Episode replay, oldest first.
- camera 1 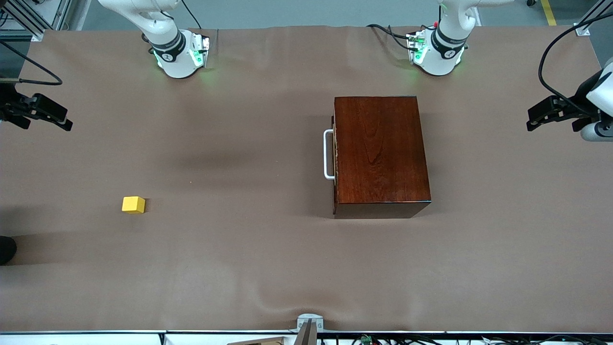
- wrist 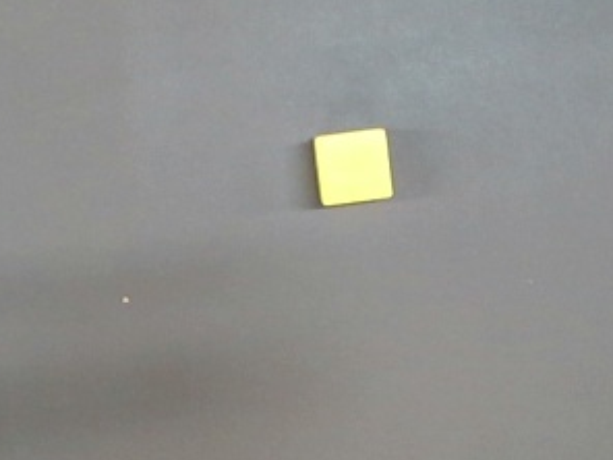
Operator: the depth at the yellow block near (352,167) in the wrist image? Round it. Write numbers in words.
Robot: Twenty-three inches
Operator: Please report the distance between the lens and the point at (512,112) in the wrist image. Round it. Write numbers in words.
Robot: Twenty-four inches
